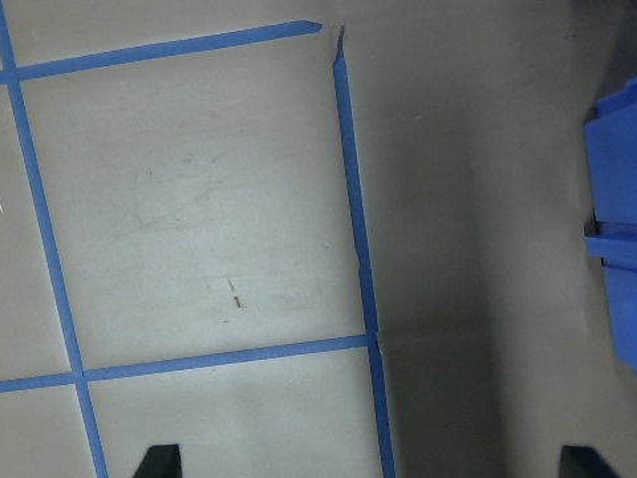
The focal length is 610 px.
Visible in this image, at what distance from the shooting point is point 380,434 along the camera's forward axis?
19.31 inches

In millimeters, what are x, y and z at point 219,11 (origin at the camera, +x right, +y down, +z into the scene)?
(-71, -163, 446)

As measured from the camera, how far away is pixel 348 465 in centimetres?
49.5

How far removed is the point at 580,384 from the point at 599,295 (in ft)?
0.237

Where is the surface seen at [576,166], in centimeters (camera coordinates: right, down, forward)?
(18.9, -5.3, 45.6)

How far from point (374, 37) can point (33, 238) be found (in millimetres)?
300

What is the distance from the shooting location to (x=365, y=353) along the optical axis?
1.578 ft

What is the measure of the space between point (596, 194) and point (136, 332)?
36.2 centimetres

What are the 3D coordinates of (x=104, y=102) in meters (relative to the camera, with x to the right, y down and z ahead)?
(-0.159, -0.101, 0.458)

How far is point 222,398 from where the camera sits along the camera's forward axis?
489 millimetres

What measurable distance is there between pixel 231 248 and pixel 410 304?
145 millimetres

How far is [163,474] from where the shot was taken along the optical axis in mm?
126

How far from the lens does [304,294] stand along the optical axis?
47.5 cm

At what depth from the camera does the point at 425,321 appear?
476mm

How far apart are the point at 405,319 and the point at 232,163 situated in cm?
17.8

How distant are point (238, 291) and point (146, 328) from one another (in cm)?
8.0

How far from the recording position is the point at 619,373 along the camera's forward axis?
0.477m

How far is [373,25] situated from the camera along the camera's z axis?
0.445m
